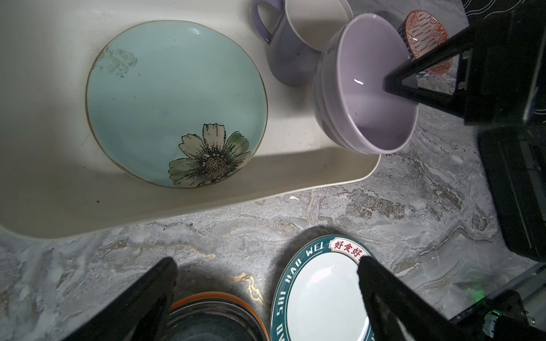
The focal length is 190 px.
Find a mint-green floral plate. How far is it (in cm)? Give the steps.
Location: (165, 100)
Opposite edges: (145, 181), (206, 27)
Size in pixels = sqrt((206 - 145)^2 + (181 - 27)^2) = 166 px
Physical size ≈ 20.6 cm
Depth = focal length * physical size / size in pixels = 190 * 20.6 / 166 = 23.6 cm
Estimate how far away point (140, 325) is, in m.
0.08
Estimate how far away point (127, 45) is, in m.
0.23
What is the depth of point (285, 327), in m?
0.24
